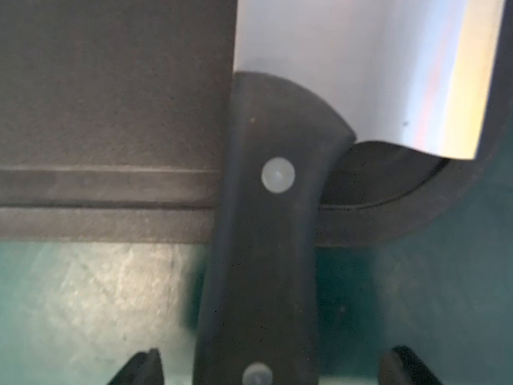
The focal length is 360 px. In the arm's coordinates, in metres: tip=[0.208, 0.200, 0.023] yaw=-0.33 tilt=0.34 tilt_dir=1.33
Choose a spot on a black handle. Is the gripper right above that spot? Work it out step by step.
Black handle: at (254, 375)
Going straight down, the gripper lands at: (264, 383)
Error right in the image ≈ -0.003 m
Error up in the image ≈ 0.008 m
Image right, in the arm's axes = (cos(yaw), sin(yaw)) = (cos(-0.33), sin(-0.33)) = (0.946, -0.324)
Image up, in the arm's axes = (-sin(yaw), cos(yaw)) = (0.324, 0.946)
Move = error right × image right + error up × image up = -0.003 × (0.946, -0.324) + 0.008 × (0.324, 0.946) = (0.000, 0.009) m
Target = tip + move = (0.208, 0.200) + (0.000, 0.009) = (0.208, 0.209) m
Distance to move = √(0.000² + 0.009²) = 0.009 m
Lined up (within 0.02 m)? 0.009 < 0.02, so yes
